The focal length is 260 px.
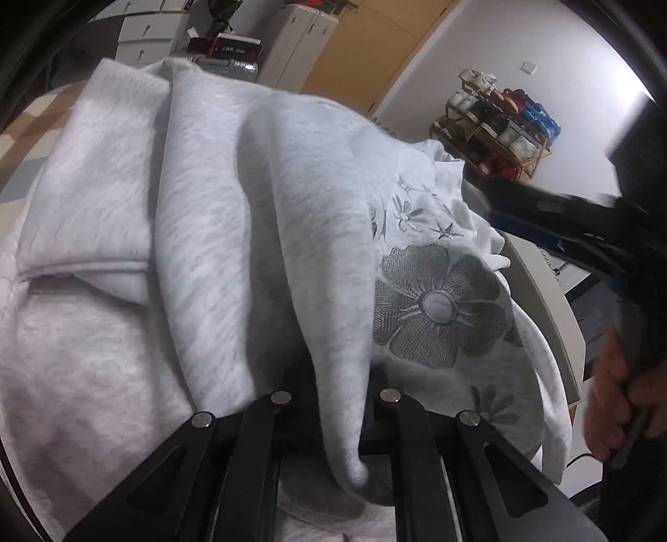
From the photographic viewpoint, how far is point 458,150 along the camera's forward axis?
1.188 m

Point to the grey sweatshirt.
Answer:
[217,234]

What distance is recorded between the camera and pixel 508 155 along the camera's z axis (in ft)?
3.108

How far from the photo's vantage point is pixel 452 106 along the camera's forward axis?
1.113m

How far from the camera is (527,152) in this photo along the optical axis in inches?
33.76

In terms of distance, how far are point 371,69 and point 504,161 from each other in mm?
1452

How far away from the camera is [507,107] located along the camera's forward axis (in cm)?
84.8

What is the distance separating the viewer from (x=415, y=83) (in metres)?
1.582

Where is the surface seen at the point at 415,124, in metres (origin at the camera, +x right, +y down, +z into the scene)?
(0.660, -1.247, 1.661)

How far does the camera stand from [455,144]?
1199 mm

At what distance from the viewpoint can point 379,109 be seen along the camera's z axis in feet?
6.421

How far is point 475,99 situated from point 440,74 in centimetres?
73.0

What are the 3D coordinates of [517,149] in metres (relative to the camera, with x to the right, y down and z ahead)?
(0.921, -0.664, 0.894)
